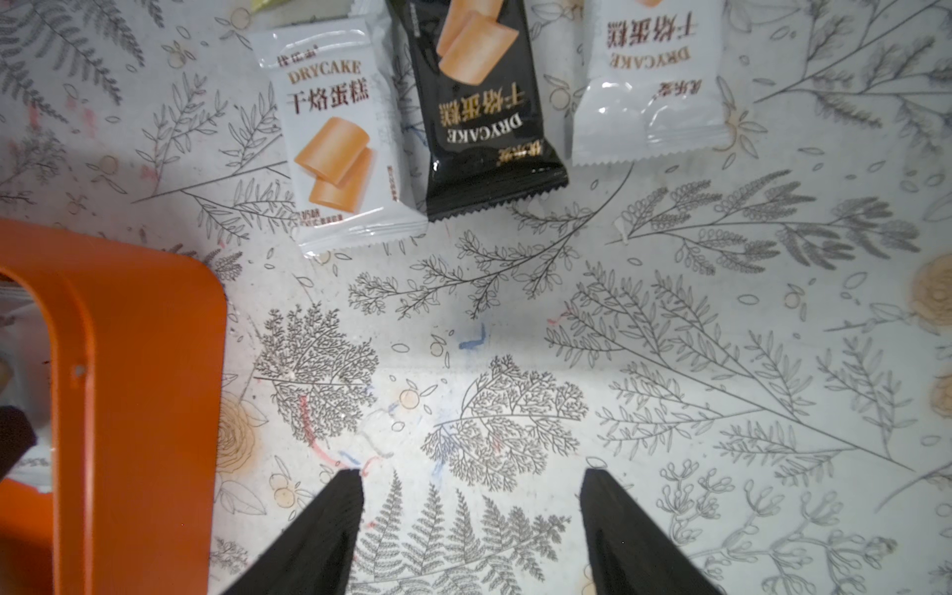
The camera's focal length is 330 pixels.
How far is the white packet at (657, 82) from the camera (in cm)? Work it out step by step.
Actual size ≈ 4.5 cm
Opposite edges: (587, 82), (715, 82)
Apparent size = 715 - 587 = 128 px
Distance from the camera = focal length * actual size / apparent size = 330 * 4.5 / 128 = 11.6 cm
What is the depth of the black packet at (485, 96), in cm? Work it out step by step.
Actual size ≈ 4.2 cm
Opposite edges: (421, 108), (537, 87)
Apparent size = sqrt((537 - 421)^2 + (108 - 87)^2) = 118 px
Distance from the camera = focal length * actual size / apparent size = 330 * 4.2 / 118 = 11.7 cm
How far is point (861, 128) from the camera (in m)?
0.126
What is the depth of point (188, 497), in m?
0.152
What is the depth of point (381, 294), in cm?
14.9
